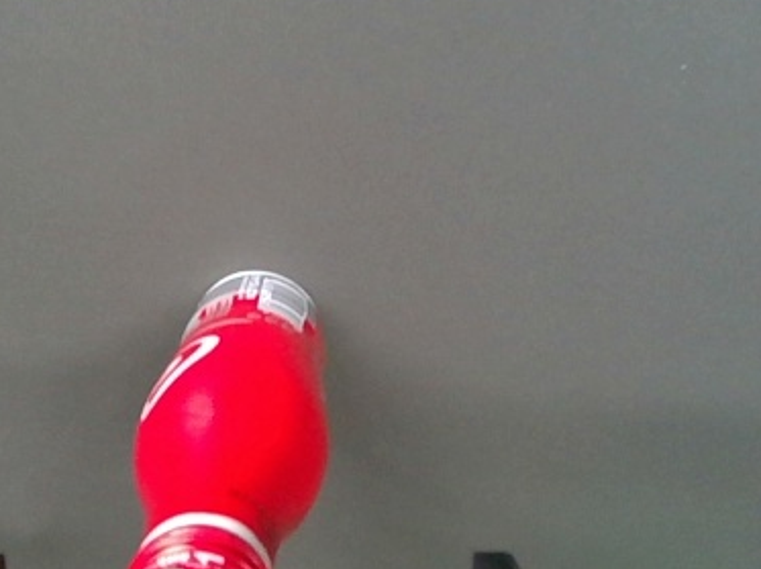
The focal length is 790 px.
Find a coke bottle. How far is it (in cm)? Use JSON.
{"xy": [233, 419], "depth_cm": 19.9}
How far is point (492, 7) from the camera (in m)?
0.29
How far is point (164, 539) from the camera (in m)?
0.15
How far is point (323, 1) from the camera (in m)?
0.29
